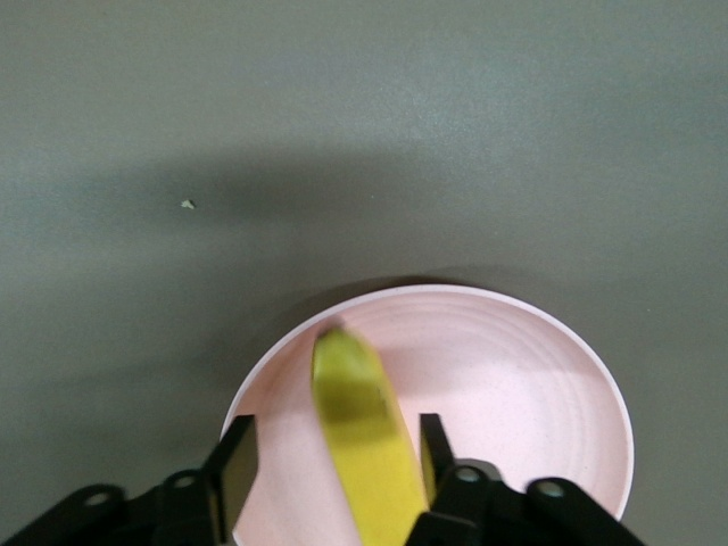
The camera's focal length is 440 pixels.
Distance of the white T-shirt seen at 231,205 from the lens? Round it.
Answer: not in the image
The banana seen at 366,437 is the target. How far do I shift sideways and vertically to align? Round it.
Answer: right: 0.01m / down: 0.01m
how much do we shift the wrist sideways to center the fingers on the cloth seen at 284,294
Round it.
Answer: not in frame
